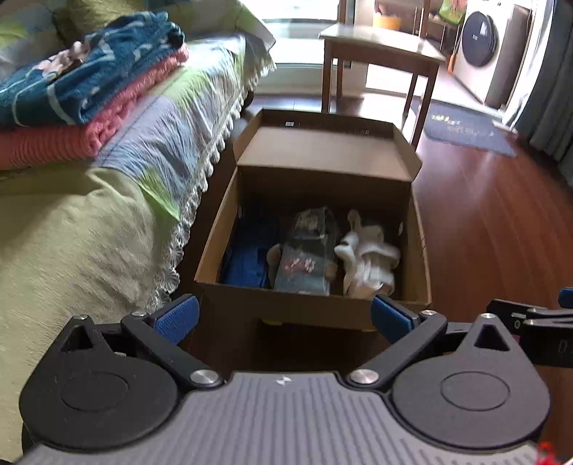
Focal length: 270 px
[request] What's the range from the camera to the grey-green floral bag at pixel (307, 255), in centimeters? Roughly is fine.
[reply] About 45 centimeters.
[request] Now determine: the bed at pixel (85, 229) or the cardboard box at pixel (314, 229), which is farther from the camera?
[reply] The cardboard box is the more distant one.
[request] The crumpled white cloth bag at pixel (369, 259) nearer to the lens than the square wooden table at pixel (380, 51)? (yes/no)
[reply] Yes.
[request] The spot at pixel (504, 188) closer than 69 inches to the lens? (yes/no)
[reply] Yes.
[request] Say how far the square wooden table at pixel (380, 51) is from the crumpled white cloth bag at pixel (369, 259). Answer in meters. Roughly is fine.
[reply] It comes to 0.68 meters.
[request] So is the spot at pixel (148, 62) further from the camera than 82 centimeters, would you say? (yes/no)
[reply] No.
